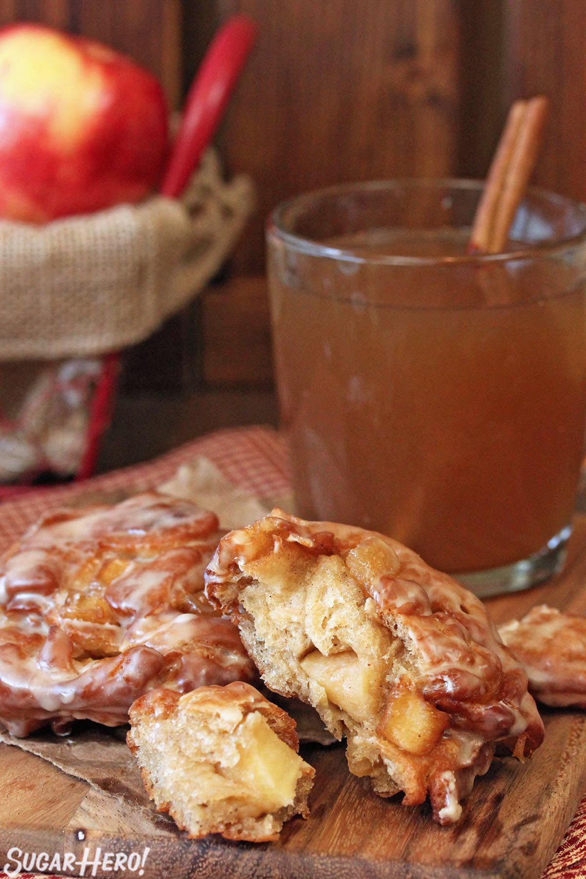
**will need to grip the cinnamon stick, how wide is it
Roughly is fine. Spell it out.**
Eleven millimetres

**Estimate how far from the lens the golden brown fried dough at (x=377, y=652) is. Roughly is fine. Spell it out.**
Three hundred fifty millimetres

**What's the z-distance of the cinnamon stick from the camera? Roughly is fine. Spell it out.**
Four hundred fifty-six millimetres

